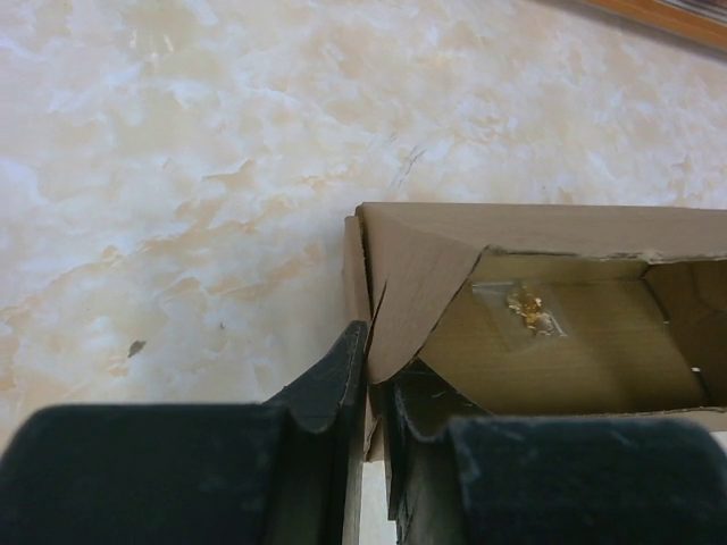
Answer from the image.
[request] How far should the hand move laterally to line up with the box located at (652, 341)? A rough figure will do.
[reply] 17 centimeters to the right.
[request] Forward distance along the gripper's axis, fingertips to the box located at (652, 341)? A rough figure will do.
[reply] 6 centimeters.
